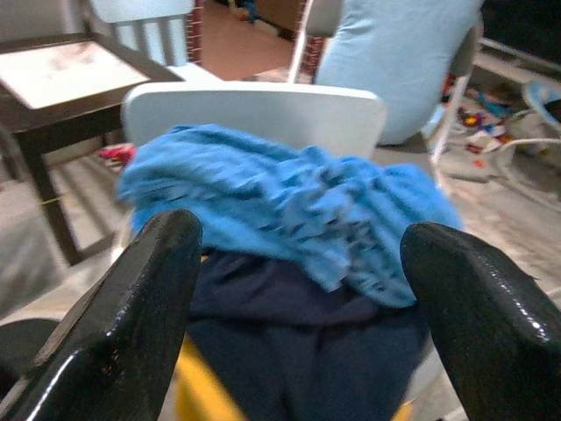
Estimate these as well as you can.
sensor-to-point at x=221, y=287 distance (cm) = 27.4
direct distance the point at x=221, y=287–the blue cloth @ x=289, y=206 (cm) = 8.3
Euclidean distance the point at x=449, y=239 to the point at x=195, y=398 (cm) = 22.4
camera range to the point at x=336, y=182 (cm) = 32.8
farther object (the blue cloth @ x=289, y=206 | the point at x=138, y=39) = point at x=138, y=39
